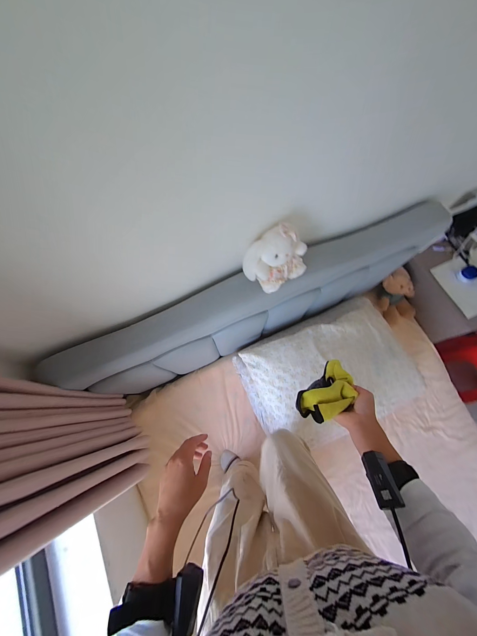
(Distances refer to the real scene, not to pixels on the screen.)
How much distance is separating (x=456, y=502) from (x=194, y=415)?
3.816 feet

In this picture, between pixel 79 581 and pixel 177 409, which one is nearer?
pixel 79 581

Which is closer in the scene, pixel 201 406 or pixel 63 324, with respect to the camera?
pixel 63 324

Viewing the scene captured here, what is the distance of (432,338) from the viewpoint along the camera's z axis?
3.795ft

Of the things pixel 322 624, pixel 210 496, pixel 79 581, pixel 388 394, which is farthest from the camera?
pixel 210 496

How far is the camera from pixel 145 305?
2.888 feet

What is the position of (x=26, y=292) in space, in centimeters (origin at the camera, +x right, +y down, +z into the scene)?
(-49.8, -6.0, 57.7)

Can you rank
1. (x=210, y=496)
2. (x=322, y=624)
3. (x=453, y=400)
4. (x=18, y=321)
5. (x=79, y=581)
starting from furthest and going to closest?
1. (x=453, y=400)
2. (x=210, y=496)
3. (x=79, y=581)
4. (x=18, y=321)
5. (x=322, y=624)

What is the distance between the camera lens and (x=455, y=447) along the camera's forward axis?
1091 mm

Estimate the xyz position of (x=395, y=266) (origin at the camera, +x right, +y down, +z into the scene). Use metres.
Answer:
(0.655, -0.216, 1.024)

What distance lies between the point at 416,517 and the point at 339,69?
4.342 ft

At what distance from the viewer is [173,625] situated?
305 millimetres

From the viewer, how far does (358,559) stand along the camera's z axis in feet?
0.855

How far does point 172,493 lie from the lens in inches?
14.60

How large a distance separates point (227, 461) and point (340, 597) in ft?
3.138

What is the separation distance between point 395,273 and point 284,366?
0.675 m

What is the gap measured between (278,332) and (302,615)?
92.9 centimetres

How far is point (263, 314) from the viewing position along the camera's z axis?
88.4 centimetres

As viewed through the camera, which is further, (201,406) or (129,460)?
(201,406)

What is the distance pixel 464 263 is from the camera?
1.026 m

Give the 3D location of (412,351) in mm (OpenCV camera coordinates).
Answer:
(854, 164, 1203)

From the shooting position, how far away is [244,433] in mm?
1111

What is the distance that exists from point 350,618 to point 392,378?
83.6 cm
